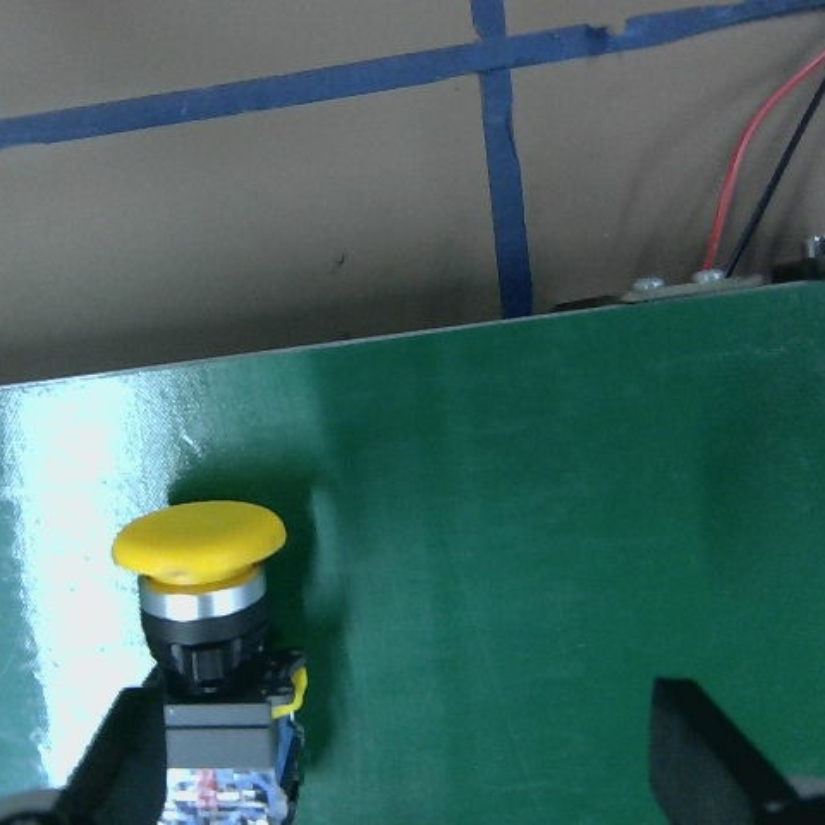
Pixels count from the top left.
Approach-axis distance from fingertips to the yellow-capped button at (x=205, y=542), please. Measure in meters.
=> 0.024 meters
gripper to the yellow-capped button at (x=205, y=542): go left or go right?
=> left
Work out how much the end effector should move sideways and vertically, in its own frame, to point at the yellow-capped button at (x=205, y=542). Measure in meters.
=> left: 0.043 meters / up: 0.026 meters
